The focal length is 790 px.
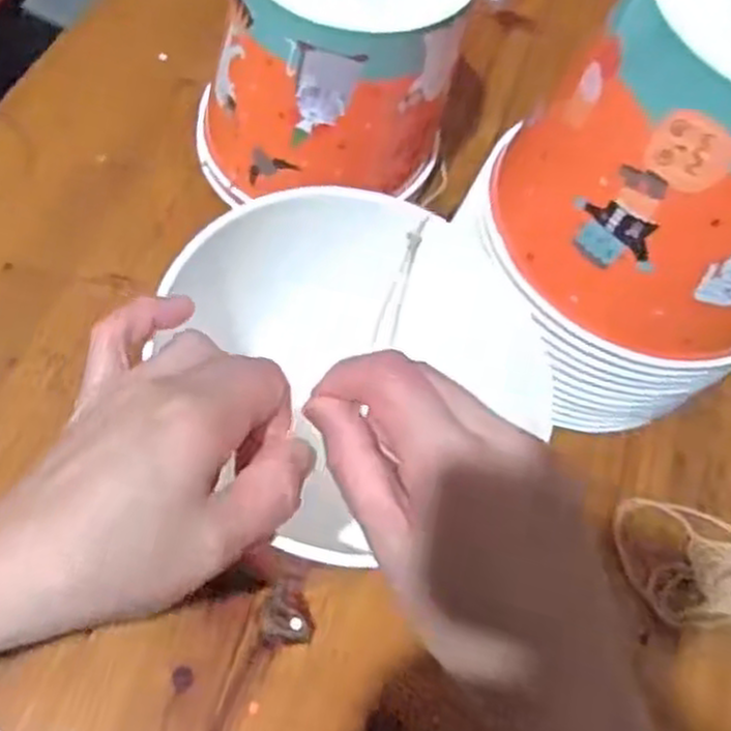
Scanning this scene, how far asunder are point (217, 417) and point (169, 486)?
28 millimetres

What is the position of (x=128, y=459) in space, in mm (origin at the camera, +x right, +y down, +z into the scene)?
(-77, 30, 242)

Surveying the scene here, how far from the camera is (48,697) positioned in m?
0.361

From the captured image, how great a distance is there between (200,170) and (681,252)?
0.298 metres

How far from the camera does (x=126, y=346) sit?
11.54 inches

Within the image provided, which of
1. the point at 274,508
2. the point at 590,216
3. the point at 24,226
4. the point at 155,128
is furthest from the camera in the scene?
the point at 155,128

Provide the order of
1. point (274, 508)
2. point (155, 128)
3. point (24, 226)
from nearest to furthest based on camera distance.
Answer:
point (274, 508) < point (24, 226) < point (155, 128)

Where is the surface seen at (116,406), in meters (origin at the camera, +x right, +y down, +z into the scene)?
(-0.085, 0.014, 0.255)

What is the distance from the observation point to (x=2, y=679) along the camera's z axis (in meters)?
0.357

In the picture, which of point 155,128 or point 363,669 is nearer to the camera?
point 363,669

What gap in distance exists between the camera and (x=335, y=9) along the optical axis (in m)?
0.416

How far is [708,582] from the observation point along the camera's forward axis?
0.467m

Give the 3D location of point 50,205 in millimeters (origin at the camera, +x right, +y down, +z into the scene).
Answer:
(-212, -107, 488)

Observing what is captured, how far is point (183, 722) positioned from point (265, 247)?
22.8 centimetres

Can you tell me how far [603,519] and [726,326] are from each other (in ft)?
0.430

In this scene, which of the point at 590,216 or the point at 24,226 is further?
the point at 24,226

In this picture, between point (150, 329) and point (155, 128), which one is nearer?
point (150, 329)

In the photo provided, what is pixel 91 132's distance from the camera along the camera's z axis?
527 mm

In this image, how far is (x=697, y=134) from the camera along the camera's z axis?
332 mm

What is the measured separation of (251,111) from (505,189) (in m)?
0.150

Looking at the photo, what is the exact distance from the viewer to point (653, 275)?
38.2 centimetres

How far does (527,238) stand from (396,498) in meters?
0.193

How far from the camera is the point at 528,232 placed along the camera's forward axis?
1.367 feet
